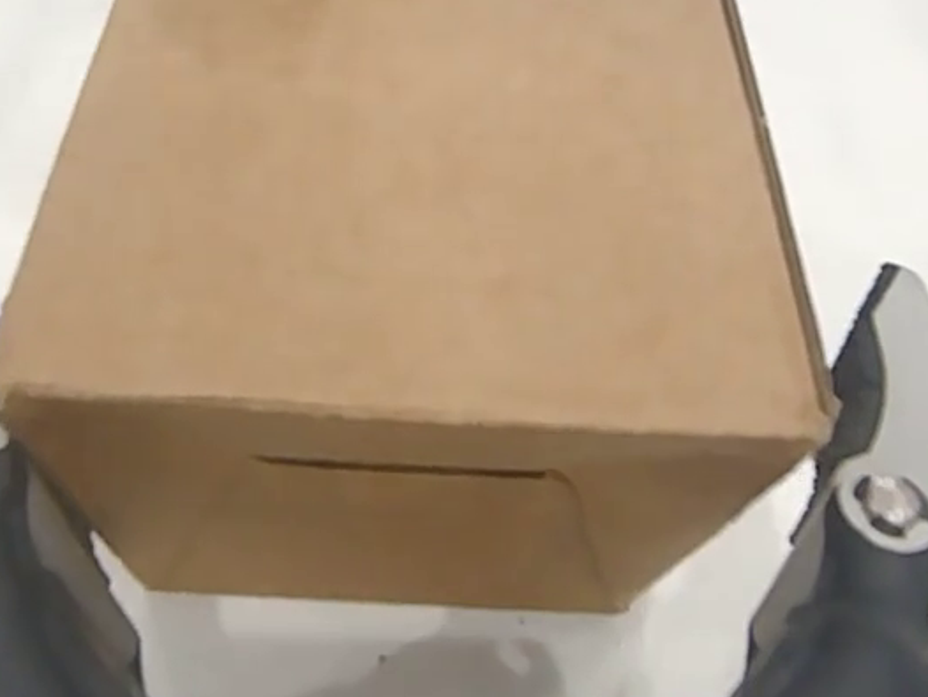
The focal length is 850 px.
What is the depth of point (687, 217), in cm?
9.4
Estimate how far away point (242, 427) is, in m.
0.081
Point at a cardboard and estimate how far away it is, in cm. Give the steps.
Pixel: (406, 274)
Edge pixels: (32, 234), (797, 267)
Apparent size = sqrt((797 - 32)^2 + (267 - 234)^2) = 766 px
Actual size ≈ 8.2 cm
Depth = focal length * actual size / apparent size = 850 * 8.2 / 766 = 9.1 cm
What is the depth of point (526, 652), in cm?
13.8
